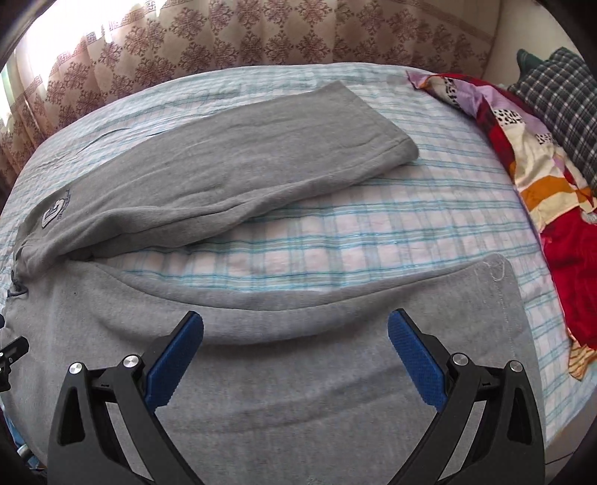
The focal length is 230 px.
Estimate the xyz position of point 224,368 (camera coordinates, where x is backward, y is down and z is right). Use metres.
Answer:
(-0.135, 0.082, -0.048)

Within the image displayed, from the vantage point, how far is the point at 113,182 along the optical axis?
0.835ft

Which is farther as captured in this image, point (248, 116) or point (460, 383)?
point (248, 116)

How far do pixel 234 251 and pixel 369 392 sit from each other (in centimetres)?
15.5

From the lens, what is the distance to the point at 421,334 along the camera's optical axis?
0.083 m

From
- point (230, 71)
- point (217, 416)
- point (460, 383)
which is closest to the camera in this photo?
point (460, 383)

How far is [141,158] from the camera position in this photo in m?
0.278

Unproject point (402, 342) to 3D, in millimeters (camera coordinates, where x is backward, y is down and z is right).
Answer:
(-92, 45, 50)

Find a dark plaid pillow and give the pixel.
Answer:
[559, 93]

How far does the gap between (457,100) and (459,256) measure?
1.151 feet

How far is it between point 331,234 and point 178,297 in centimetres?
14.4

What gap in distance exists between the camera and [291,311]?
0.502 feet

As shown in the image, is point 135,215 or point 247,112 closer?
point 135,215

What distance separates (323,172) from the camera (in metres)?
0.235

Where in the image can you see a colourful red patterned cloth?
(533, 178)

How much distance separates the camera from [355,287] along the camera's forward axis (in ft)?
0.535

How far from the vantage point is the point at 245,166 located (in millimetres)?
252

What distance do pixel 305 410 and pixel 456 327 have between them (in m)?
0.129

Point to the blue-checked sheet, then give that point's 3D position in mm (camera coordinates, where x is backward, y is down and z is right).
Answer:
(372, 231), at (-203, -14, 71)

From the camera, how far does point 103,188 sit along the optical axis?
0.250 meters
